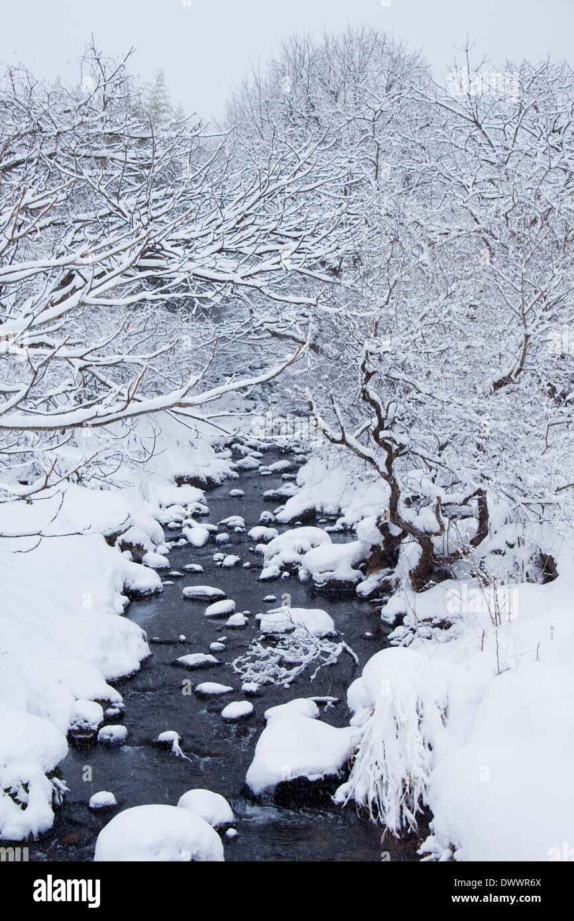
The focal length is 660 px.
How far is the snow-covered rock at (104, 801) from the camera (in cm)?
585.9
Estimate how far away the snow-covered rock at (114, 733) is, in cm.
686.3
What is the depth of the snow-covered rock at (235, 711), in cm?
729.3
